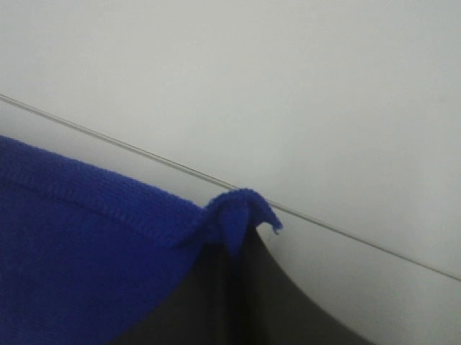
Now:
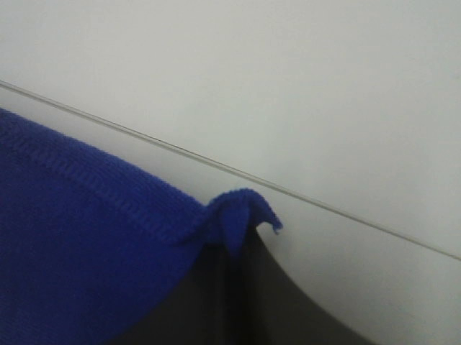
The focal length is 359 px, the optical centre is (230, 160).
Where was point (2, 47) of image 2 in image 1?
[21, 67]
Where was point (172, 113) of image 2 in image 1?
[178, 130]
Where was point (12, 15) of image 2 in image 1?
[30, 37]
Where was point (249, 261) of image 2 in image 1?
on the gripper
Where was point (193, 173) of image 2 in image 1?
[196, 187]
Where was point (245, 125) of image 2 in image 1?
[244, 142]
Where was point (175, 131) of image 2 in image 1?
[180, 148]
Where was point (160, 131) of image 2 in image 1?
[167, 147]
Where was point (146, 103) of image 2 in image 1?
[154, 122]
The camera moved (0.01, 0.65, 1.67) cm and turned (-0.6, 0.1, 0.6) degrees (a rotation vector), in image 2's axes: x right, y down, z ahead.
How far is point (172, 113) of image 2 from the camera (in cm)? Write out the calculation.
In image 1: (178, 130)
Lens distortion: small
With the camera's turn undone = (178, 130) rotated by (0.6, -0.1, -0.6) degrees = (177, 127)
Shift in y = 127 - 113 = 14 px
Pixels from centre = 127 - 160 = -33 px
Depth = (focal length · move down - pixels from centre · move ahead) / shift = (359 · 0.65 - (-33) · 1.67) / 14 = (233.35 - (-55.11)) / 14 = 288.46 / 14 = 20.6 cm
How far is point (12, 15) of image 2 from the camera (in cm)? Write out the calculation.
In image 1: (30, 37)
Lens distortion: small
With the camera's turn undone = (30, 37) rotated by (0.6, -0.1, -0.6) degrees = (27, 35)
Shift in y = 35 - 15 = 20 px
Pixels from centre = 35 - 160 = -125 px
Depth = (focal length · move down - pixels from centre · move ahead) / shift = (359 · 0.65 - (-125) · 1.67) / 20 = (233.35 - (-208.75)) / 20 = 442.1 / 20 = 22.1 cm
